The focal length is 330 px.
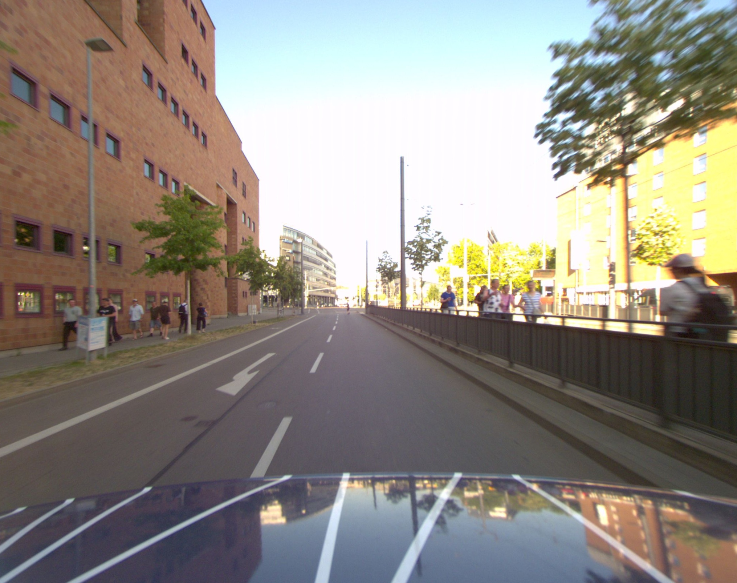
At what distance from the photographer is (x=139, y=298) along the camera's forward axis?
14.4 metres

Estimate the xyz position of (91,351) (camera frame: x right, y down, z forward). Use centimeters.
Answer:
(-752, 162, 835)

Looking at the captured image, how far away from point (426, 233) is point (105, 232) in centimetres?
1367

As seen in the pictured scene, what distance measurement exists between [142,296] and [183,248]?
14.0ft

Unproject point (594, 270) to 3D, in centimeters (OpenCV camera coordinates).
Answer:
(3202, -287, 4985)

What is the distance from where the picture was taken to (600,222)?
4915 centimetres

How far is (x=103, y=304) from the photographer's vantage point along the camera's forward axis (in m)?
10.8

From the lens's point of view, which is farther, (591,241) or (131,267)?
(591,241)

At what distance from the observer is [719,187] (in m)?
34.1

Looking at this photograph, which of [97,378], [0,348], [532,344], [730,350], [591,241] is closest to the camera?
[730,350]

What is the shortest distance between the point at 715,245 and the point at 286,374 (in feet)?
145

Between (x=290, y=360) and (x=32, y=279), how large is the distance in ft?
27.2

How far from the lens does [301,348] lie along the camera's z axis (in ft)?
41.1

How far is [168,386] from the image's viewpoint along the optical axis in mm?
6832

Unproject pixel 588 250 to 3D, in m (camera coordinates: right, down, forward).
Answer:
(32.12, -5.87, 51.61)

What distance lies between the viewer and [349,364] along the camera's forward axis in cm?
882

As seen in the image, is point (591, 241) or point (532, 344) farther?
point (591, 241)

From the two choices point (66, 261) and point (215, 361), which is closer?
point (215, 361)

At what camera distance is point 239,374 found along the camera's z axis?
7.96 metres

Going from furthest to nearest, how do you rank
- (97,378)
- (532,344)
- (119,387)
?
(97,378), (119,387), (532,344)

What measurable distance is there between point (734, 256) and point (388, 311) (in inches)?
1315

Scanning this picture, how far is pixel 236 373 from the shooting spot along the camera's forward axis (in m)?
8.06

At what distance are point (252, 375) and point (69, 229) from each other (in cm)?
913
